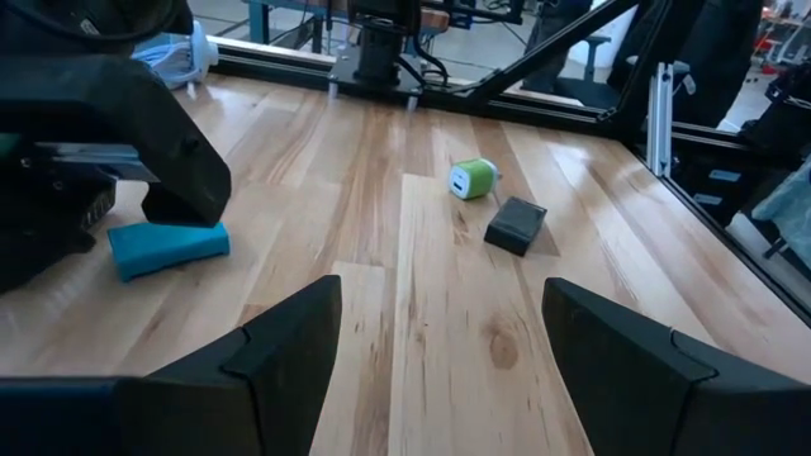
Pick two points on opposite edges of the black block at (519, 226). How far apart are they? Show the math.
Physical size ≈ 3.5 cm
Edge pixels: (496, 217), (537, 234)
Size in pixels = sqrt((537 - 496)^2 + (234 - 217)^2) = 44 px
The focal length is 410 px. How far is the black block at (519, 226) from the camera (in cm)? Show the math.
Distance = focal length * physical size / size in pixels = 410 * 3.5 / 44 = 32.6 cm
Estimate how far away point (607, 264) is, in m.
0.336
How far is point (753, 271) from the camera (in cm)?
36.1
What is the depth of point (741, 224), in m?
2.087
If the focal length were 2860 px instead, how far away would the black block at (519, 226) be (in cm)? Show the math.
Distance = focal length * physical size / size in pixels = 2860 * 3.5 / 44 = 227.5 cm
